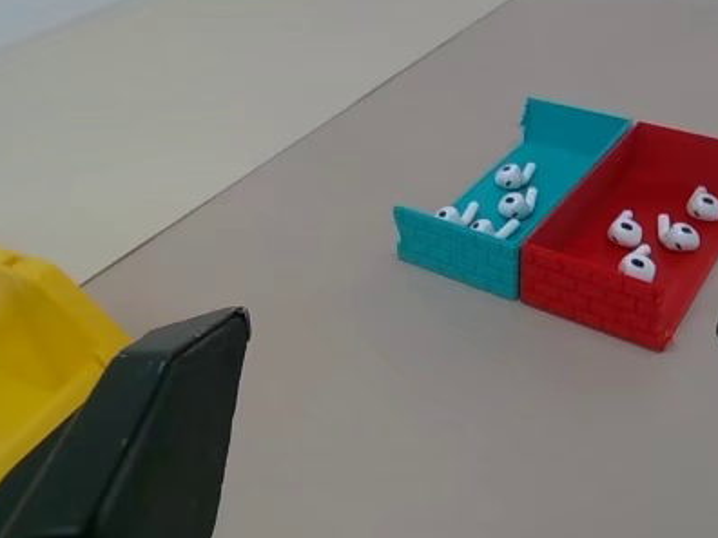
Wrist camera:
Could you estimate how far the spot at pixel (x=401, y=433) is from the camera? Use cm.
Approx. 27.5 centimeters.
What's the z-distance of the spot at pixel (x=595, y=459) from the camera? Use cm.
Approx. 25.2 centimeters.
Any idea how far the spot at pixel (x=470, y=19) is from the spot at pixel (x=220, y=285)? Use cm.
Approx. 40.9 centimeters.
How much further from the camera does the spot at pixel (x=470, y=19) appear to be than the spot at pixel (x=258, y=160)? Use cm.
Approx. 18.1 centimeters.
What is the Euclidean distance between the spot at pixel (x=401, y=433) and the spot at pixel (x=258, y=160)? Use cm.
Approx. 25.1 centimeters.
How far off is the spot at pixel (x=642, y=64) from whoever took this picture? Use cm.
Approx. 54.0 centimeters.
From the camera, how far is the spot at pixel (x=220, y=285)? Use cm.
Approx. 36.7 centimeters.
